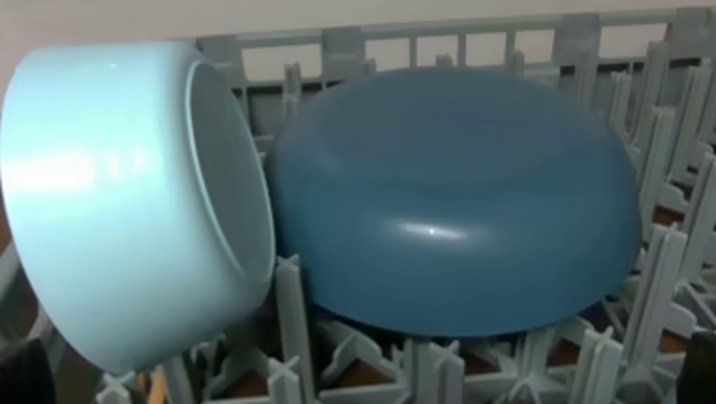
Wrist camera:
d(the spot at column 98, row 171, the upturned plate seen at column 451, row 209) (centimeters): 13.6
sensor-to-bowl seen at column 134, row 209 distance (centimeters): 16.6
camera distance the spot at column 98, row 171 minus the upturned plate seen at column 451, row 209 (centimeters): -8.3
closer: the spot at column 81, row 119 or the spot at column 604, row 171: spot at column 81, row 119
